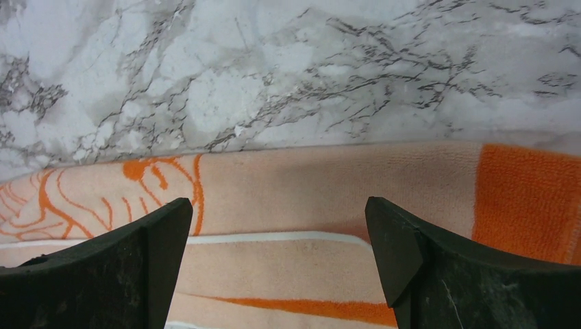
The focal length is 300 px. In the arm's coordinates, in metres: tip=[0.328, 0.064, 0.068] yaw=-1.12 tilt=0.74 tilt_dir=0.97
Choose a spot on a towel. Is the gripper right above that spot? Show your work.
Towel: at (279, 270)
Where the gripper would land: (315, 175)
Gap right in the image ≈ -0.023 m
Gap up in the image ≈ -0.073 m
Image right, in the arm's axes = (cos(yaw), sin(yaw)) = (cos(-1.12), sin(-1.12)) = (0.436, -0.900)
Image up, in the arm's axes = (-sin(yaw), cos(yaw)) = (0.900, 0.436)
Move = gap right × image right + gap up × image up = -0.023 × (0.436, -0.900) + (-0.073) × (0.900, 0.436) = (-0.076, -0.011) m
Target = tip + move = (0.328, 0.064) + (-0.076, -0.011) = (0.252, 0.053) m
Distance to move = √((-0.076)² + (-0.011)²) = 0.077 m
Lined up (within 0.02 m)? 0.077 ≥ 0.02, so no
